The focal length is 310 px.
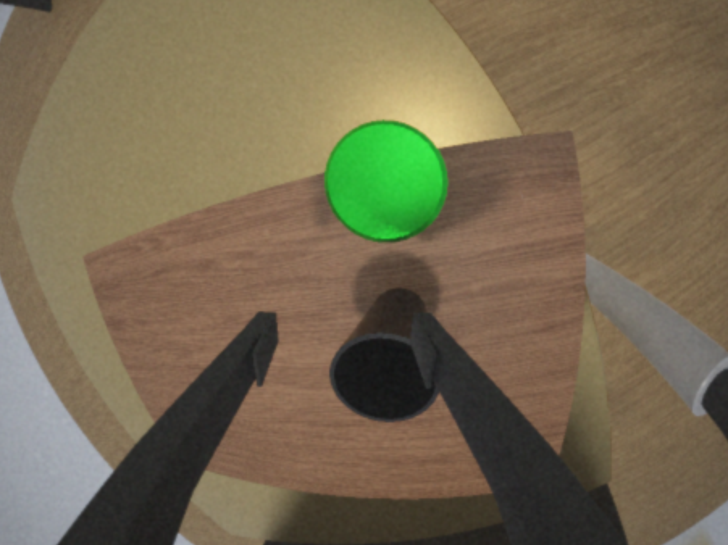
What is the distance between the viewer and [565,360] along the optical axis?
24.9 cm

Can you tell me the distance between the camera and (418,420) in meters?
0.298

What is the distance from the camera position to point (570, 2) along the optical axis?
24.55 inches

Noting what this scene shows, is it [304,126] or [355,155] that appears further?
[304,126]

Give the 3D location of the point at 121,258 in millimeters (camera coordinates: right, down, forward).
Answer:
(-308, -16, 318)

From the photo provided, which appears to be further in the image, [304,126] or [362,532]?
[362,532]

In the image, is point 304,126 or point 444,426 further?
point 444,426

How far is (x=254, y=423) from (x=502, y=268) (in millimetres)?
335

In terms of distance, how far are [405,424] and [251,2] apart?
0.447 meters

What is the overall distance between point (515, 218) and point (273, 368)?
272mm

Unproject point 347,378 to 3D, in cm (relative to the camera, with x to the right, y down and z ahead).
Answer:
(-1.0, 6.9, 19.8)

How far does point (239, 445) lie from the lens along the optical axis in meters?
0.375

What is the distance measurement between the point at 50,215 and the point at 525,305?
686mm

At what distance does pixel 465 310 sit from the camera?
0.832ft

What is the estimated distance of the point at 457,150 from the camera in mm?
217

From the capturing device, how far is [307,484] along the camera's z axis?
0.374m

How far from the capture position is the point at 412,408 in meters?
0.184
